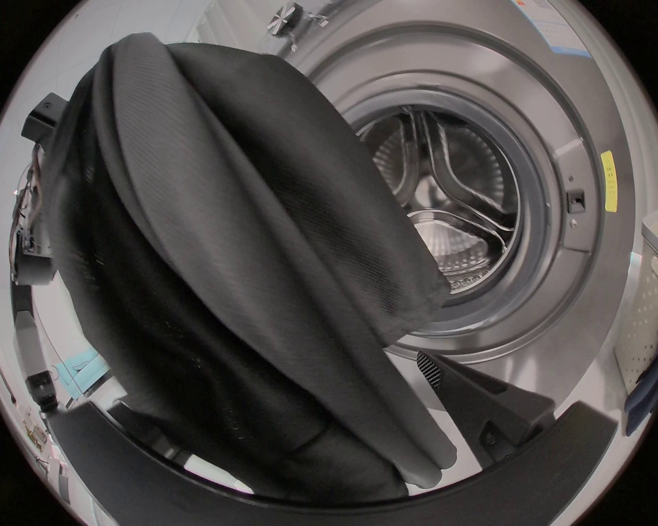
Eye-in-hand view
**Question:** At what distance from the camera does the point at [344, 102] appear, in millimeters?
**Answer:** I'd say 158 mm.

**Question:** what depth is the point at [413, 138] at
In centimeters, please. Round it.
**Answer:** 34 cm or so.

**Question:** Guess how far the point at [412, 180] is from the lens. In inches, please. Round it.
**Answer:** Around 15 in.

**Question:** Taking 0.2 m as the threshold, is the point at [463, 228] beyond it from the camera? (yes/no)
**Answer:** yes

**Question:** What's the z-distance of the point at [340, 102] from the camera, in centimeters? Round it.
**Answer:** Somewhere near 16 cm.

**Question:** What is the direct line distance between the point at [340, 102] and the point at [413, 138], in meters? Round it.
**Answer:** Approximately 0.28 m.

